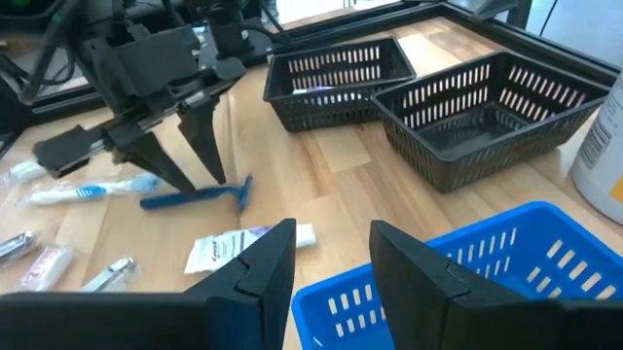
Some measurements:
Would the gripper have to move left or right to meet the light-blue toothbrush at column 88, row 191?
I'd say left.
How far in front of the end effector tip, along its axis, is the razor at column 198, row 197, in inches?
Approx. 7.4 in.
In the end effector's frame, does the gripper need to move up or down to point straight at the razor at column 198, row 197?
In the gripper's frame, pointing straight at the razor at column 198, row 197 requires the gripper to move down.
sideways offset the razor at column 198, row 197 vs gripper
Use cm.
About 12.0 cm to the left.
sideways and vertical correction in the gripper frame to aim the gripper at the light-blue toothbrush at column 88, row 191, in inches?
You'd move 9.8 in to the left and 3.0 in down.
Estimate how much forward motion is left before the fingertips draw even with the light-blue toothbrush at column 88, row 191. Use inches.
8.4 in ahead.
